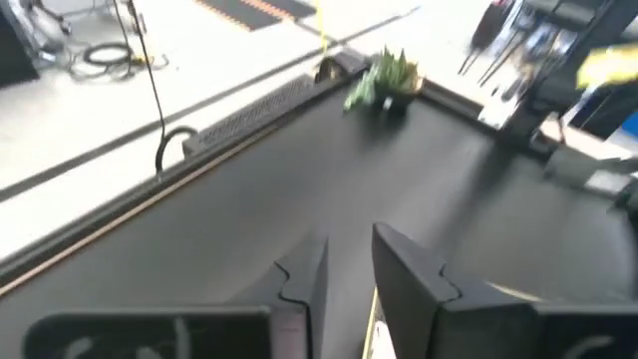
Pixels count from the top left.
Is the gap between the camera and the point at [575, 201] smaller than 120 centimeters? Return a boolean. true
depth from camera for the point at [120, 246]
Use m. 0.396 meters
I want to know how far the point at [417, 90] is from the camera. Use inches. 25.7 inches
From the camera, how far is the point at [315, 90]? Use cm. 68.2 centimeters
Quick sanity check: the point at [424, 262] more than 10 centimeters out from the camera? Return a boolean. false
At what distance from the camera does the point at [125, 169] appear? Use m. 1.576 meters
